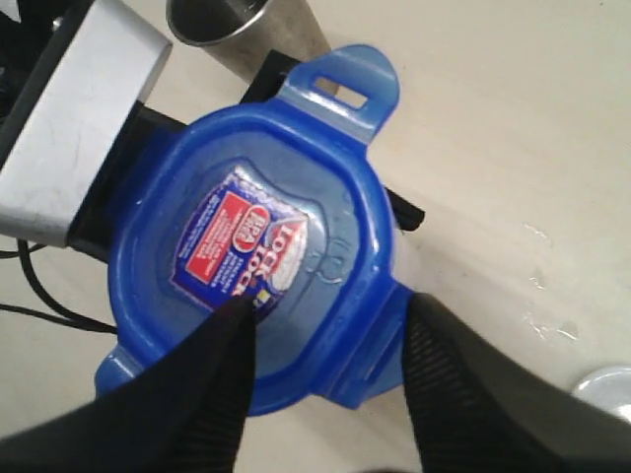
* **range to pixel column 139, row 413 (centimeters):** 6.5
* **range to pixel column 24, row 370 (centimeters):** 44.6
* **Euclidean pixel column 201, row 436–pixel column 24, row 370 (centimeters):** 46.2
